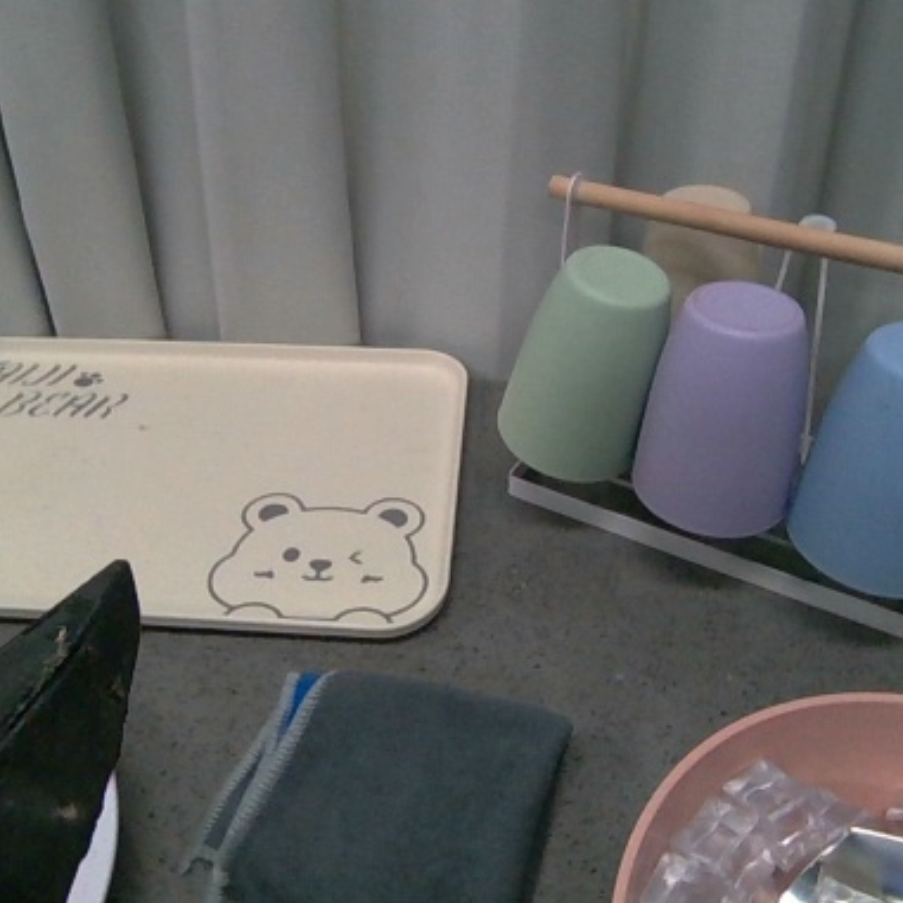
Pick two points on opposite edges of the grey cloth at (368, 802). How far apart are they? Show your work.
Physical size ≈ 13.5 cm
Endpoints: (219, 802), (548, 802)
Apparent size = 548 − 219 = 329 px
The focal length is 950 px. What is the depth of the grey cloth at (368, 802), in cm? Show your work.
Depth = focal length × physical size / apparent size = 950 × 13.5 / 329 = 39.0 cm
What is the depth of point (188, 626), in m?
0.477
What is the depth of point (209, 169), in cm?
60.6
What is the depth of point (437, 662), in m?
0.458
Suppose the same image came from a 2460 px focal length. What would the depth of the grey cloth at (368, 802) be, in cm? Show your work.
Depth = focal length × physical size / apparent size = 2460 × 13.5 / 329 = 100.9 cm
